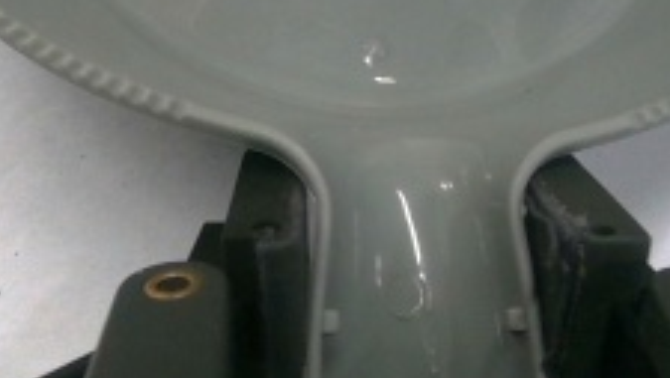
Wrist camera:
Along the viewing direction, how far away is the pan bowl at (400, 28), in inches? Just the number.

4.8

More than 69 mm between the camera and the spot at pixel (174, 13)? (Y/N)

Y

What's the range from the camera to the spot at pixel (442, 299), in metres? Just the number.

0.086

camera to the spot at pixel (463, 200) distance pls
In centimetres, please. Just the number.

9.5

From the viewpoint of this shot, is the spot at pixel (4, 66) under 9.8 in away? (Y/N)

Y

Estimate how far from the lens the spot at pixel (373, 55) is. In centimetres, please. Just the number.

12.0

